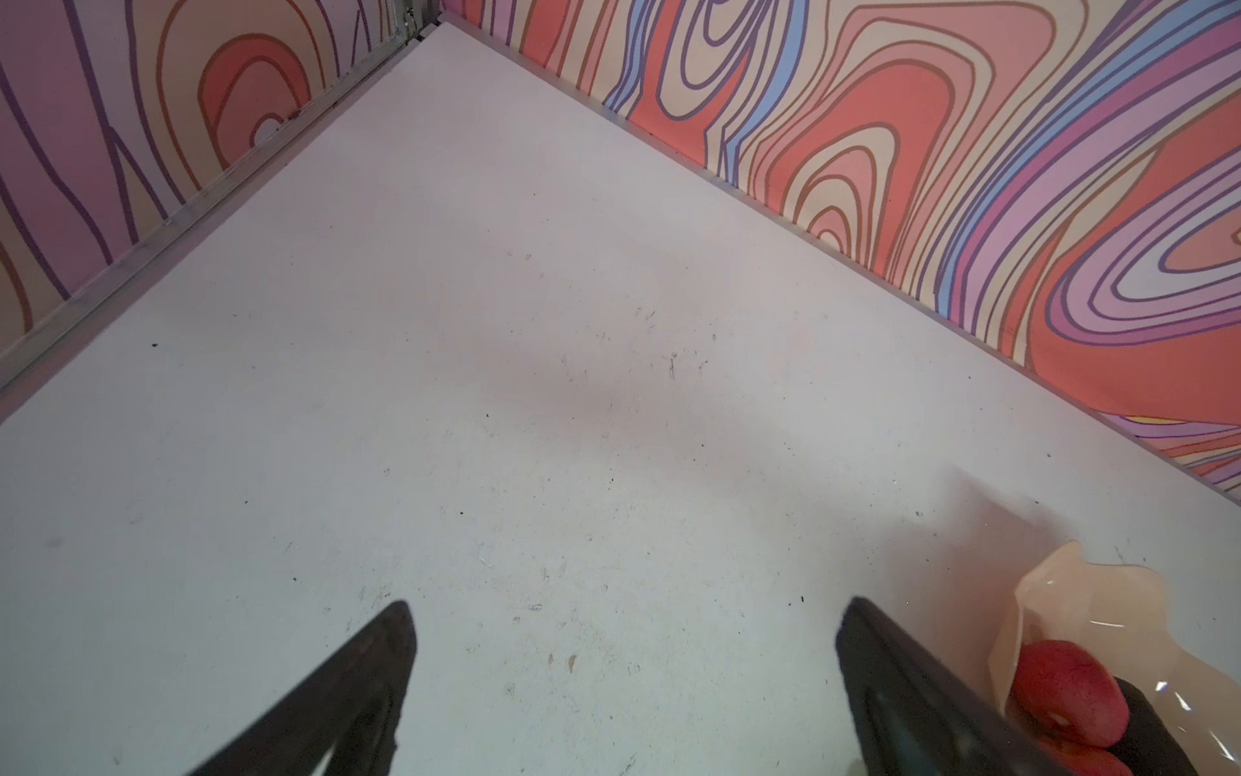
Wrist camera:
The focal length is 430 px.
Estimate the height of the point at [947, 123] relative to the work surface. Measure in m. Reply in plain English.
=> It's 0.125m up.
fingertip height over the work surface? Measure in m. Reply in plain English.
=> I'd estimate 0.181m.
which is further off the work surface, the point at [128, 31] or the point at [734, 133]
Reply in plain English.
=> It's the point at [128, 31].
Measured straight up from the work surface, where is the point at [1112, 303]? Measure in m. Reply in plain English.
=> Its height is 0.084m.
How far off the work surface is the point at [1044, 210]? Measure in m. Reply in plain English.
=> It's 0.114m up.
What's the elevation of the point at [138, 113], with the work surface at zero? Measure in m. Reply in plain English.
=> Its height is 0.016m.
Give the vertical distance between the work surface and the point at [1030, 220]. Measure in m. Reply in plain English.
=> Its height is 0.102m.
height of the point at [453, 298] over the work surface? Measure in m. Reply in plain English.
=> It's 0.000m up.
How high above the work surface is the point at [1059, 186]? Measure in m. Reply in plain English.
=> It's 0.133m up.
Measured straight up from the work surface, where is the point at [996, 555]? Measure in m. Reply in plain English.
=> Its height is 0.000m.
